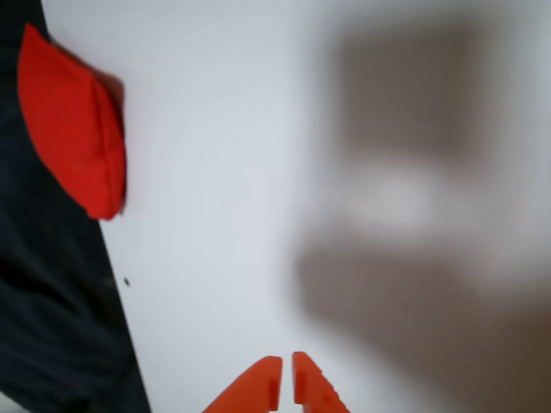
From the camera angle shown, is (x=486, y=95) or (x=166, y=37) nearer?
(x=486, y=95)

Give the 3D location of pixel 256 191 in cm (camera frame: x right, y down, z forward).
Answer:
(-0.8, -0.9, 13.8)

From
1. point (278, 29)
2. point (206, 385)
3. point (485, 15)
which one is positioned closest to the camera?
point (485, 15)

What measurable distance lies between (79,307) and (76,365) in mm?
138

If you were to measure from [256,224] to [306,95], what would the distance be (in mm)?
64

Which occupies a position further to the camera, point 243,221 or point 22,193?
point 22,193

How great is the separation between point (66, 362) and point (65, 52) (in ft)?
1.632

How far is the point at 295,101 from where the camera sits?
0.373ft

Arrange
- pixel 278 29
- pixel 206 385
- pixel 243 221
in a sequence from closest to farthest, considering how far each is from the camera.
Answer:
pixel 278 29 → pixel 243 221 → pixel 206 385

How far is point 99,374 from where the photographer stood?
49.3cm

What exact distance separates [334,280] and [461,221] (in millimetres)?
56

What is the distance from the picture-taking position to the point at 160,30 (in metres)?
0.135

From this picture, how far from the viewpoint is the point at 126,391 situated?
521 millimetres

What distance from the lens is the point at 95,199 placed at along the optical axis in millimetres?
196

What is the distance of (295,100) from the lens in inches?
4.47

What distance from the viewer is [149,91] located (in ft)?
0.498

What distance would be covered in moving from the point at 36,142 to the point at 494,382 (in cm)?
28.6

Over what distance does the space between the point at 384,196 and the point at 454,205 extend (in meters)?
0.022

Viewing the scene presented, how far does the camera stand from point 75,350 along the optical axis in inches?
18.22

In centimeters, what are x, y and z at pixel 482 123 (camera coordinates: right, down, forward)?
(6.0, -2.5, 8.6)

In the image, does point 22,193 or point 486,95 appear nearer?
point 486,95

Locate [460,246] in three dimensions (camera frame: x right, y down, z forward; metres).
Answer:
(0.062, 0.012, 0.100)

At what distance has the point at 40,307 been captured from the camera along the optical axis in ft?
1.398
